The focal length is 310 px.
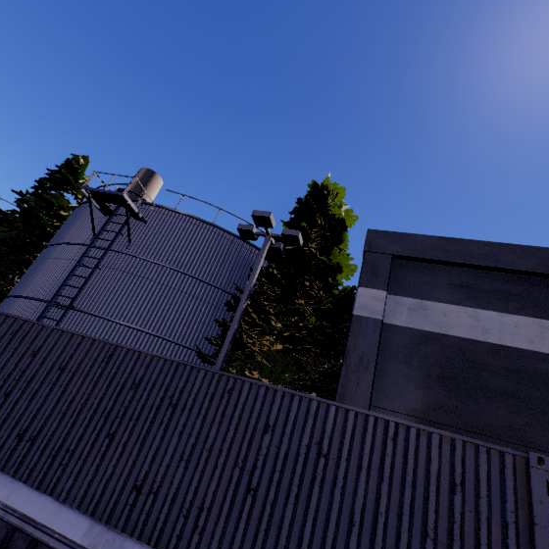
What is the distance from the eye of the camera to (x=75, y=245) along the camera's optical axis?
16026mm

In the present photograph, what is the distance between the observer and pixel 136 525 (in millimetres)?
4445

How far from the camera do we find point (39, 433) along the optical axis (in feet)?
18.2

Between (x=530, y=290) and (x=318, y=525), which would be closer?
(x=318, y=525)

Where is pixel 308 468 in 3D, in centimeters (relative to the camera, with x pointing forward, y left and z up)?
(431, -47, -267)

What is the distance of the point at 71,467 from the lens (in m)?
5.12

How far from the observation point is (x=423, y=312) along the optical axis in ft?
31.8

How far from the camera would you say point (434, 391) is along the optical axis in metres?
8.51

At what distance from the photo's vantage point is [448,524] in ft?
12.0

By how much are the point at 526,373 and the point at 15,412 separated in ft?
38.5

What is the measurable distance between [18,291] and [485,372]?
1990cm

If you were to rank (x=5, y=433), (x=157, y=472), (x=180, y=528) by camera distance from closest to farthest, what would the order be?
(x=180, y=528)
(x=157, y=472)
(x=5, y=433)

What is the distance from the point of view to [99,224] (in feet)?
53.7

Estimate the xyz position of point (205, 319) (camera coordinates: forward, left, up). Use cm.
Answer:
(1470, 317, -207)

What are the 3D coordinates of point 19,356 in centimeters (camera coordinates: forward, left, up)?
(648, 505, -163)

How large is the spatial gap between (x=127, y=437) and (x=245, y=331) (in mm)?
6486

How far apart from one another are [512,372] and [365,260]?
527 cm

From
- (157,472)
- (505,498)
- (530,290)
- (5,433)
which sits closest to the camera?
(505,498)

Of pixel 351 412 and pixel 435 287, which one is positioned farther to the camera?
pixel 435 287

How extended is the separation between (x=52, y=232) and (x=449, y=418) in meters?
24.5

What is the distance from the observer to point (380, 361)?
30.3 ft

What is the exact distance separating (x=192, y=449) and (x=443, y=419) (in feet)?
22.1

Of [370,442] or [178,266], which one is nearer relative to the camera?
[370,442]
